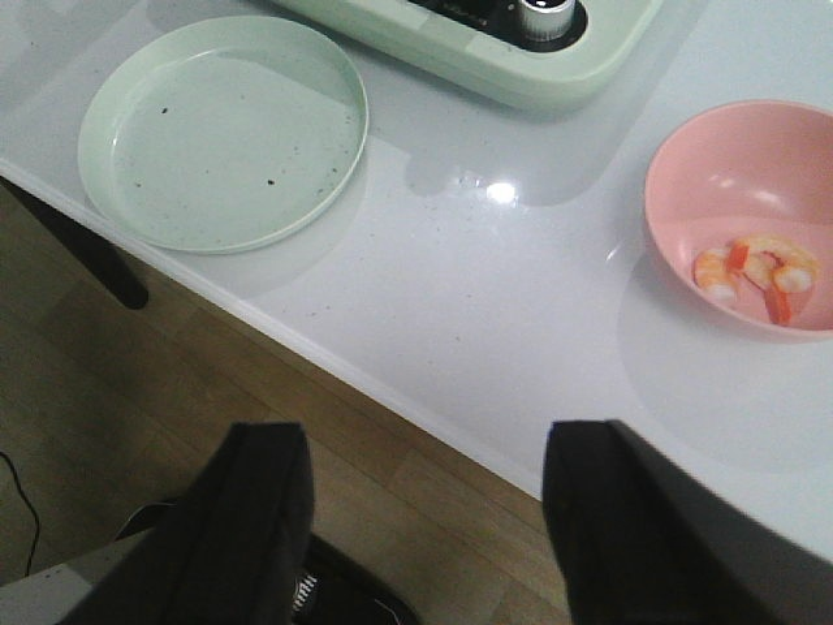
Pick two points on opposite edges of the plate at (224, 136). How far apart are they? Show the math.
Physical size ~ 18.4 cm
Edge pixels: (80, 134), (366, 134)
Apparent size = 366 - 80 = 286 px
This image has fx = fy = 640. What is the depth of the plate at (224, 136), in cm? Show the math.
Distance = focal length * physical size / apparent size = 640 * 18.4 / 286 = 41.2 cm
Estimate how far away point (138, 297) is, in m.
1.231
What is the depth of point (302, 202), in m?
0.395
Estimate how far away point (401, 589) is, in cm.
101.1
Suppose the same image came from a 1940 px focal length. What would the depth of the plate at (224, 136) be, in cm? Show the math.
Distance = focal length * physical size / apparent size = 1940 * 18.4 / 286 = 124.8 cm
